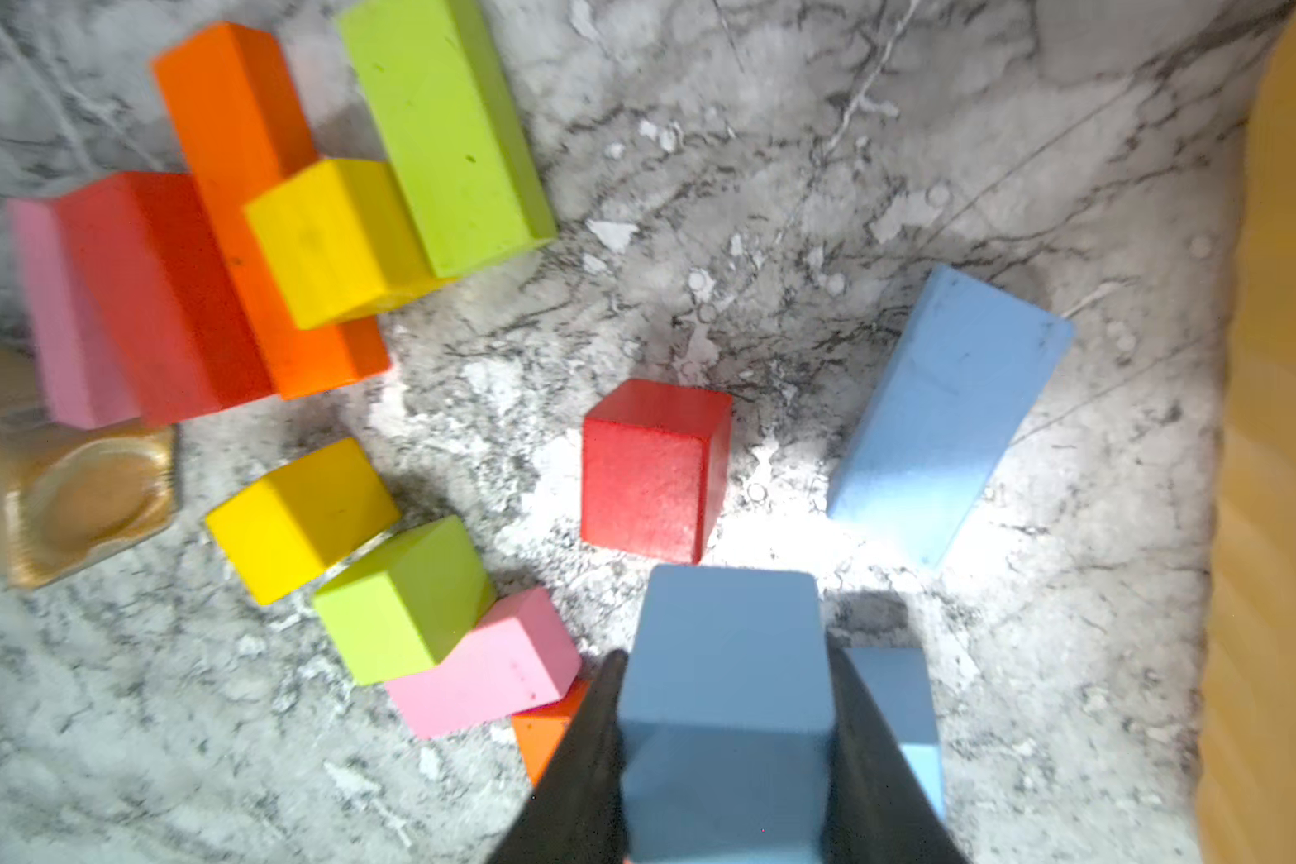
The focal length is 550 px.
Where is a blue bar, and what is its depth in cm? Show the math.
Pixel: (942, 411)
Edges: (887, 535), (1007, 293)
Size in pixels = sqrt((1007 - 887)**2 + (535 - 293)**2) = 270 px
True size ~ 5.7 cm
Depth = focal length * true size / size in pixels = 550 * 5.7 / 270 = 11.6 cm
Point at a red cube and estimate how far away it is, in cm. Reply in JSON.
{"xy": [653, 471], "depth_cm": 12.4}
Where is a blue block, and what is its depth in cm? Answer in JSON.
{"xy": [727, 746], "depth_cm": 7.4}
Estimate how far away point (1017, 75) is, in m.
0.117
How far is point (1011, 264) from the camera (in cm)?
12.6
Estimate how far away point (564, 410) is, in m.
0.160
